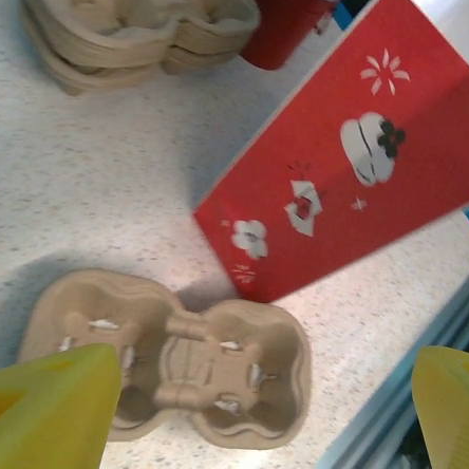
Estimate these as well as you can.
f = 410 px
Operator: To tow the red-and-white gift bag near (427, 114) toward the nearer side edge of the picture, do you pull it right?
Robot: yes
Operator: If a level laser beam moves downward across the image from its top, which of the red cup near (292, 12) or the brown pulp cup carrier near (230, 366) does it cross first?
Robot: the red cup
